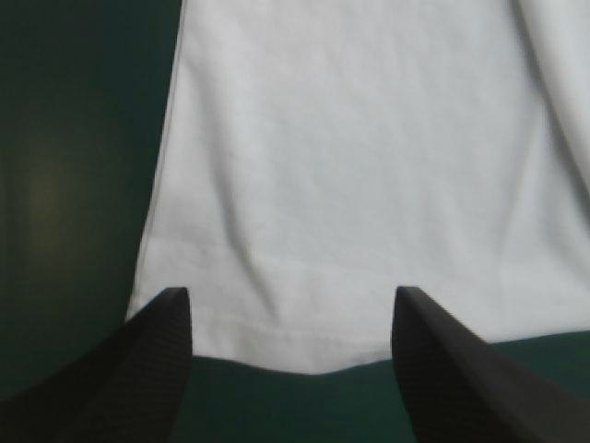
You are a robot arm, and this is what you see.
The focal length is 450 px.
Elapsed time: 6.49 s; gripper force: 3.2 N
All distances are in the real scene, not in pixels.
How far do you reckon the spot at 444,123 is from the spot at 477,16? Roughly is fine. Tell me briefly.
Close to 0.05 m.

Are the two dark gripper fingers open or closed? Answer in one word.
Open

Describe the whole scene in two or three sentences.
A piece of white fabric with a few soft creases lies on a dark green surface. Two black gripper fingers reach in from the bottom corners of the view. The fabric runs out of the frame at the top and right.

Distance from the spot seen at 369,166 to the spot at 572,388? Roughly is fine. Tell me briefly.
About 0.16 m.

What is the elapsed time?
The elapsed time is 6.49 s.

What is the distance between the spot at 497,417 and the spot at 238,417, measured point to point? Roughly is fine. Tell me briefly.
I'd say 0.18 m.

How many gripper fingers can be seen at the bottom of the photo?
Two gripper fingers can be seen.

